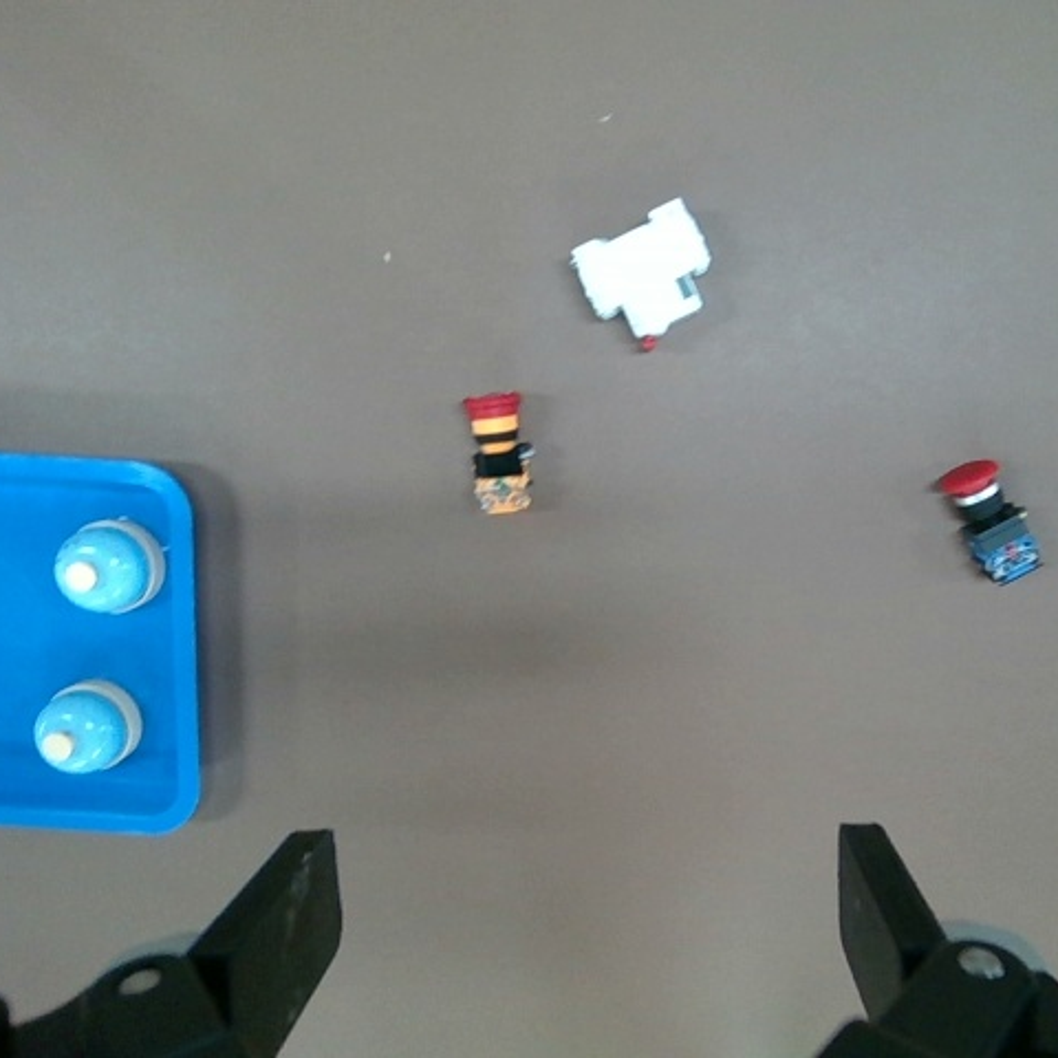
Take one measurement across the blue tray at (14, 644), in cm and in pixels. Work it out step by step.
Real size ≈ 26.3 cm
Opposite edges: (67, 457), (67, 827)
Size in pixels = 827 - 457 = 370 px
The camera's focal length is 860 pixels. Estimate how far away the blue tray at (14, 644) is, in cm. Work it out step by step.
Distance = focal length * real size / size in pixels = 860 * 26.3 / 370 = 61.1 cm
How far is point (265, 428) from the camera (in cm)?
57.9
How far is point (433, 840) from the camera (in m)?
0.62
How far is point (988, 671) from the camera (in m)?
0.59
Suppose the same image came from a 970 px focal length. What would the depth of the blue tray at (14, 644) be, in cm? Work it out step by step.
Distance = focal length * real size / size in pixels = 970 * 26.3 / 370 = 68.9 cm
